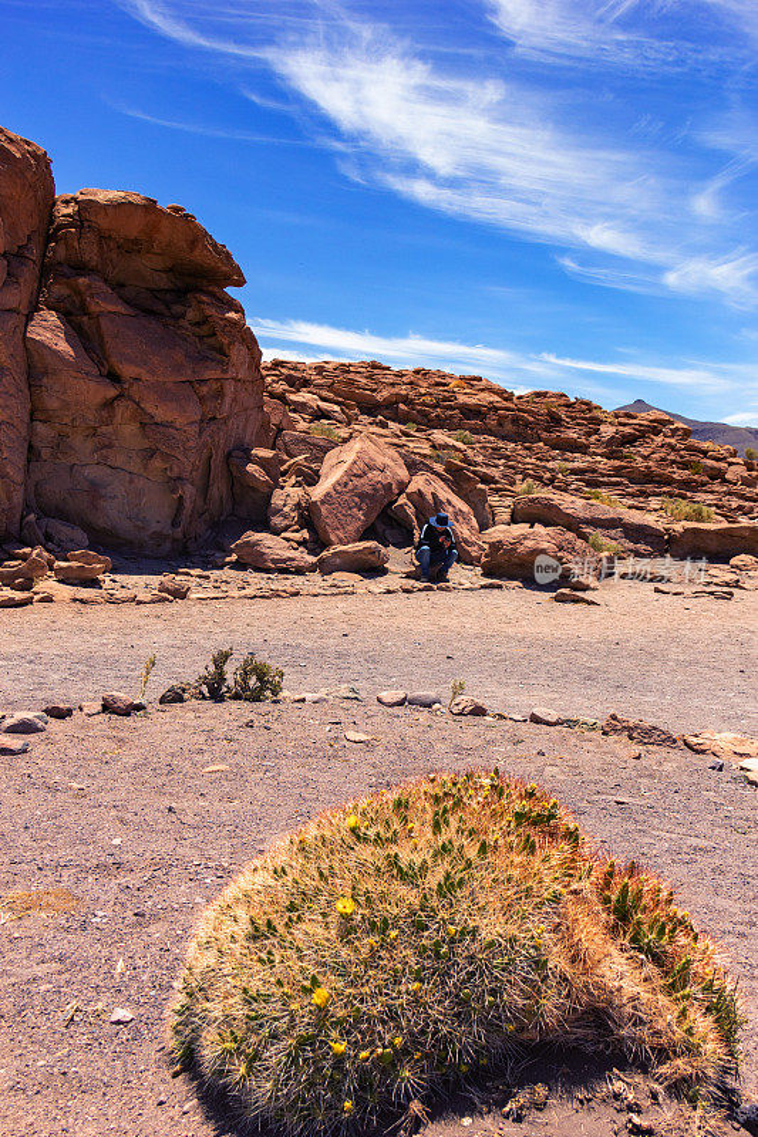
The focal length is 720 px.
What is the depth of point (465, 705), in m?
6.301
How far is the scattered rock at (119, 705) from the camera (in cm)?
568.4
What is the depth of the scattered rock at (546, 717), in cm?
619.5
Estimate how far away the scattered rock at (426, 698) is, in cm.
656.6
